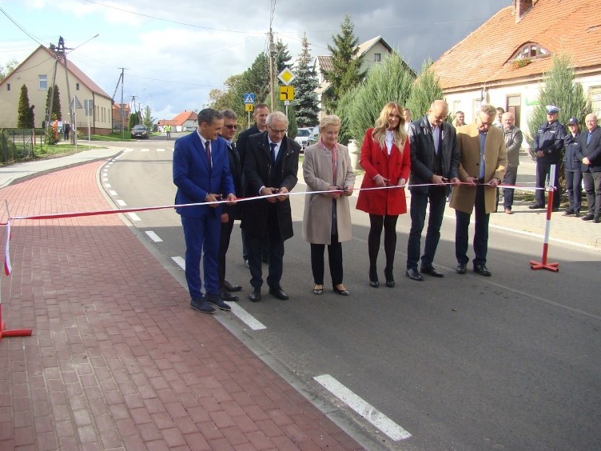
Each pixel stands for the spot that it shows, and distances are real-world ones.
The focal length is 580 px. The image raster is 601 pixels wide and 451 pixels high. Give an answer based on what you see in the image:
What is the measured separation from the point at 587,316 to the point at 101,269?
558 centimetres

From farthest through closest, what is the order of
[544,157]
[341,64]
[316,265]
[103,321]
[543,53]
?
[341,64]
[543,53]
[544,157]
[316,265]
[103,321]

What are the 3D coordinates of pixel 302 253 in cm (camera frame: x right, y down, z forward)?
(3, 42, 852)

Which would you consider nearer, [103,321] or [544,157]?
[103,321]

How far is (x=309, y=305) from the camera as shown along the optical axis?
20.1 ft

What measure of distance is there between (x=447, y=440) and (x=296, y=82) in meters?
49.7

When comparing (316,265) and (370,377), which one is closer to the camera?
(370,377)

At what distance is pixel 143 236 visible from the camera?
31.8ft

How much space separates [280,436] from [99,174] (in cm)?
1993

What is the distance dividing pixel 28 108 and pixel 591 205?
6889 centimetres

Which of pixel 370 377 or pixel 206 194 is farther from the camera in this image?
pixel 206 194

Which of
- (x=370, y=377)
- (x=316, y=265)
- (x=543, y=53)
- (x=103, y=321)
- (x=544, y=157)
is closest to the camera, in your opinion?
(x=370, y=377)

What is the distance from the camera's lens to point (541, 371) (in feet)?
14.7

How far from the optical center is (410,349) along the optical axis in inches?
193

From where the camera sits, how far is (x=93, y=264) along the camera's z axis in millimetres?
7504

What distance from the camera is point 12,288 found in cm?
624

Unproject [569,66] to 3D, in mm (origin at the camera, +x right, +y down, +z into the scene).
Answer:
(6722, -3966, 14387)

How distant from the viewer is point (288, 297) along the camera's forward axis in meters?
6.37

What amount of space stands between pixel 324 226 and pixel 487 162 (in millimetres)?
2601

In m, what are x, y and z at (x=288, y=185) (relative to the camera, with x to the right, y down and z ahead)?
(-0.13, -0.42, 6.13)

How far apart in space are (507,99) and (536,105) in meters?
15.7

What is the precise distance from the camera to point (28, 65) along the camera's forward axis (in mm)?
75245

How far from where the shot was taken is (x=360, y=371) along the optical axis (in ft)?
14.6
